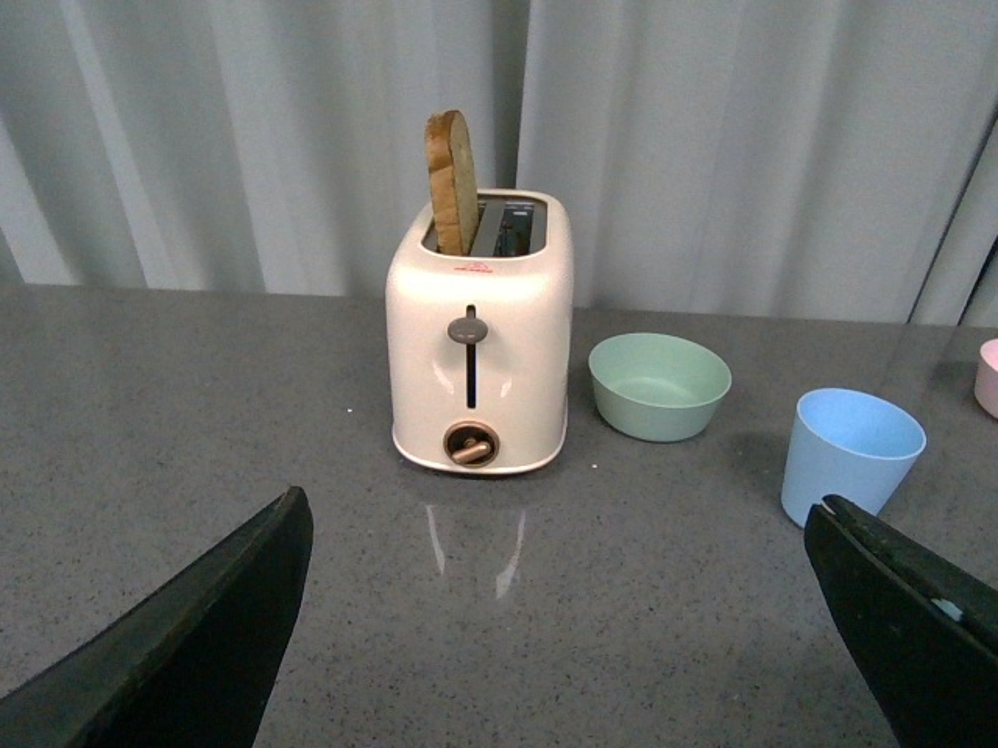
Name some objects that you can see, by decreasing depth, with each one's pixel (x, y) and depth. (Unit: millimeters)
- green bowl: [651, 387], 583 mm
- pink cup: [986, 382], 571 mm
- blue cup: [856, 446], 446 mm
- bread slice: [449, 159], 423 mm
- cream toaster: [479, 340], 382 mm

